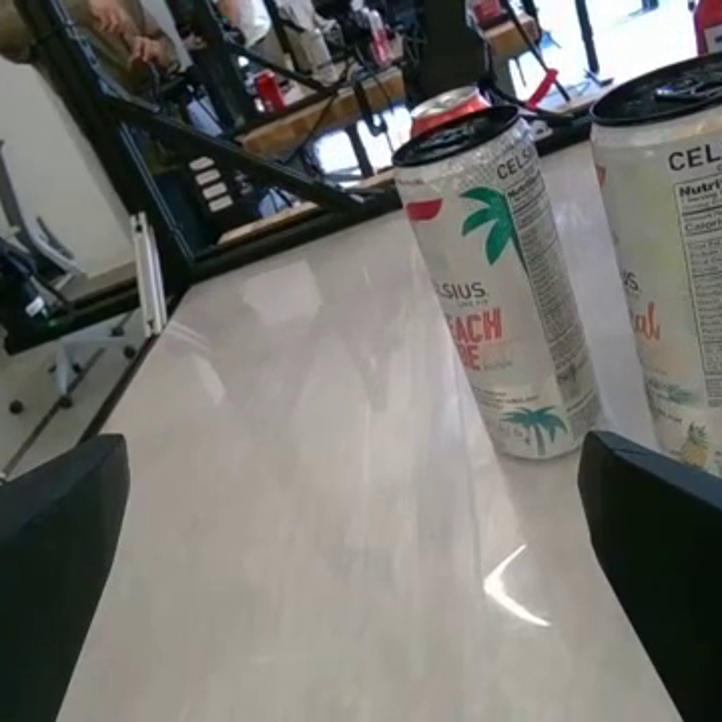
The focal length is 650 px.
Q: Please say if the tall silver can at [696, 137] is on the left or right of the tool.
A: Right.
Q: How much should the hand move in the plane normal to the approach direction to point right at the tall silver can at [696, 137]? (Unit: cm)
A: Right by 10.7 cm; up by 5.1 cm.
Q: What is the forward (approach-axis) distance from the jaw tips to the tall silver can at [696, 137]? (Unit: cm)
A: 11.0 cm.
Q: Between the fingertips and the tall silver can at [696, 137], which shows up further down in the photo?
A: The fingertips.
